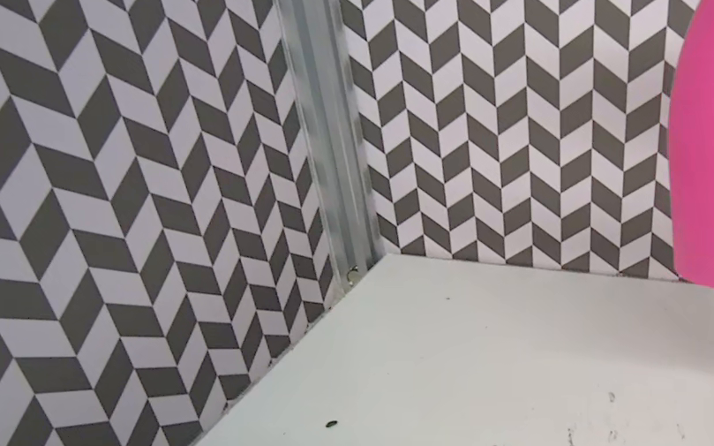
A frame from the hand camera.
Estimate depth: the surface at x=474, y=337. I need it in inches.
About 15.4 in from the camera.
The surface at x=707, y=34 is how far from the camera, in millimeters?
Close to 189 mm.
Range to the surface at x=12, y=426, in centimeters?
33.6 cm from the camera.
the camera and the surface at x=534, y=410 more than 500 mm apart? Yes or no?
no
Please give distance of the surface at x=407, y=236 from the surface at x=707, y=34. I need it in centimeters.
My estimate is 37.6 cm.
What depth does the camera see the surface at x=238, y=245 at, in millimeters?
462 mm from the camera.
